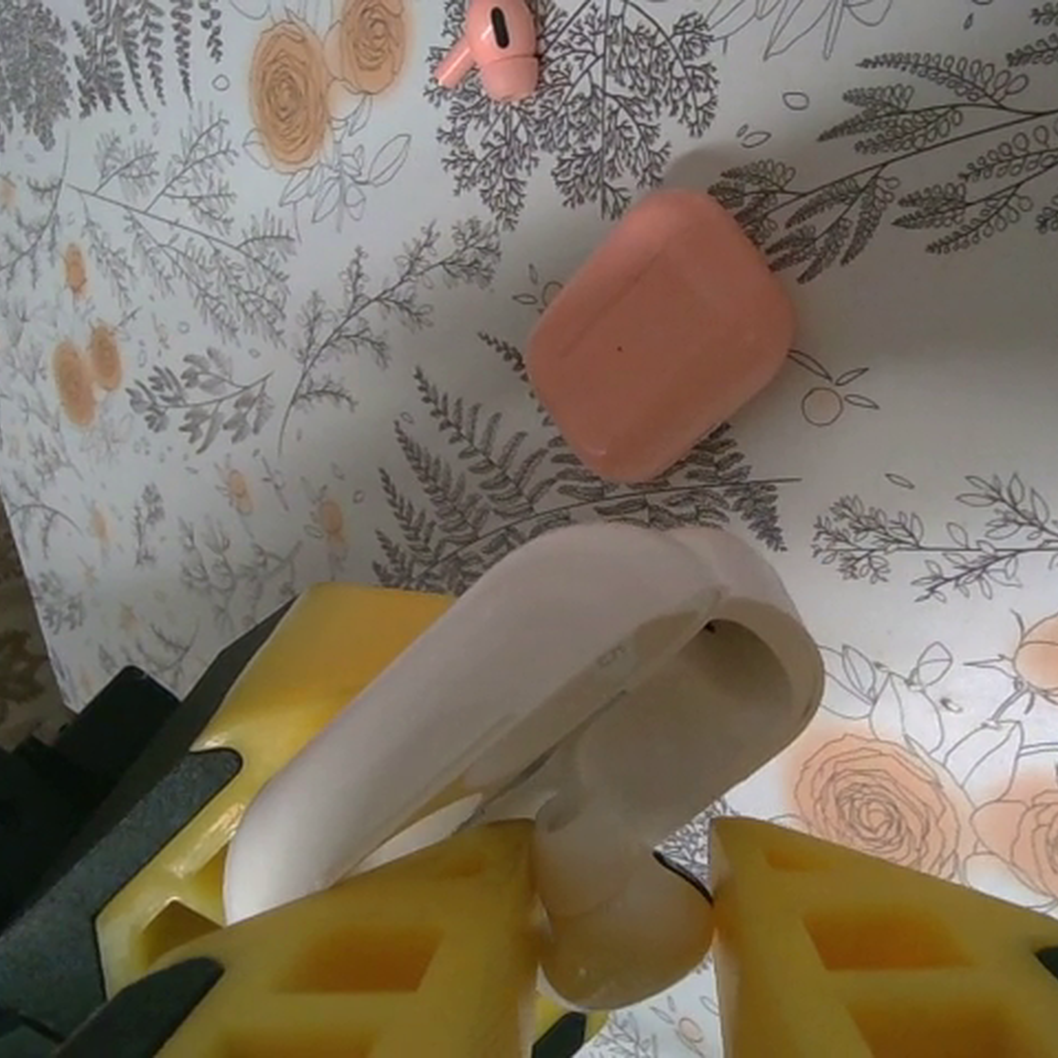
[INFO] the coral charging case est. width: 5.7cm
[INFO] camera-to-coral earbud distance: 18.7cm
[INFO] measured distance the coral charging case @ (662, 331) to the coral earbud @ (492, 45): 7.9cm
